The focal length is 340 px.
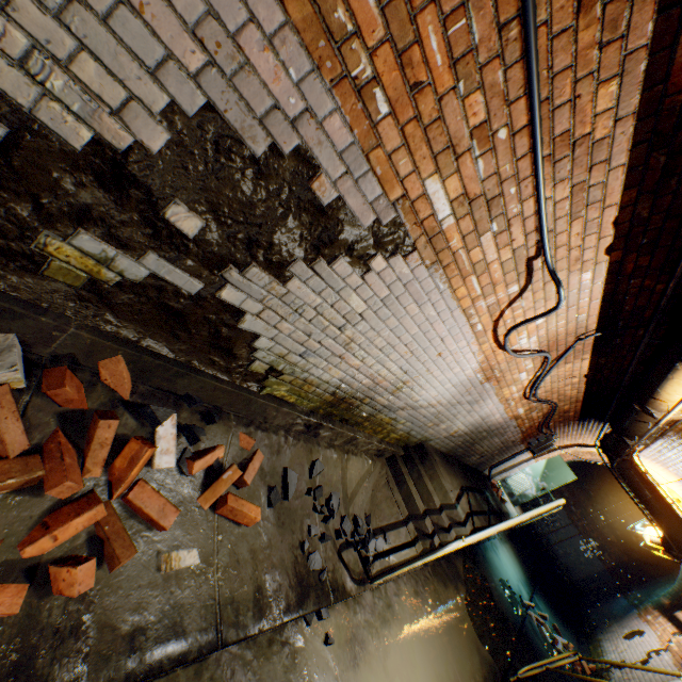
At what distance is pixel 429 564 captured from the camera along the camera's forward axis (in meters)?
5.14

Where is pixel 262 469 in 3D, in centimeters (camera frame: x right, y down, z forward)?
(-65, 106, 282)

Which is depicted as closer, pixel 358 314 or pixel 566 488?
pixel 358 314

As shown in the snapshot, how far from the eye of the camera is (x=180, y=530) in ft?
6.86

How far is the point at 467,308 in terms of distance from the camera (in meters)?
2.80

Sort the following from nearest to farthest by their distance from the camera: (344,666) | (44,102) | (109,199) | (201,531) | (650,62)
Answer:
(44,102) → (109,199) → (650,62) → (201,531) → (344,666)

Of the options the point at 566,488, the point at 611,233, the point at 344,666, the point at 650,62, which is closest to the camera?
the point at 650,62

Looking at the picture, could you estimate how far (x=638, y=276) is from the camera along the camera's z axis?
2.79 m

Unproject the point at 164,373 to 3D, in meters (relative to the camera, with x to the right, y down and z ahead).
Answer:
(-1.07, 0.20, 2.08)

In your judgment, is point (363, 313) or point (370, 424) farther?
point (370, 424)

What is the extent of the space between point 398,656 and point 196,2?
16.3 feet

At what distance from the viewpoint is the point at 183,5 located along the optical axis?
1.03m

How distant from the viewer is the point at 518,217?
2131 mm

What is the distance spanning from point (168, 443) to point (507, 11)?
8.56ft

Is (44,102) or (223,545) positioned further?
(223,545)

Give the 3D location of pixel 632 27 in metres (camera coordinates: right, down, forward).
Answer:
(1.16, -1.25, 1.36)

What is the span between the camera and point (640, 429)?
4.70m

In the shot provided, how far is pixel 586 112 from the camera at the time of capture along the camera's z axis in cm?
164

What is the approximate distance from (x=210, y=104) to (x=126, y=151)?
0.36 metres

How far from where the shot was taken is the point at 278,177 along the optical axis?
1.50 metres

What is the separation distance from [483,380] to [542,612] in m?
9.31

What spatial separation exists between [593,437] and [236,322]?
10.0 metres

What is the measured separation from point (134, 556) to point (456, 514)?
411 centimetres
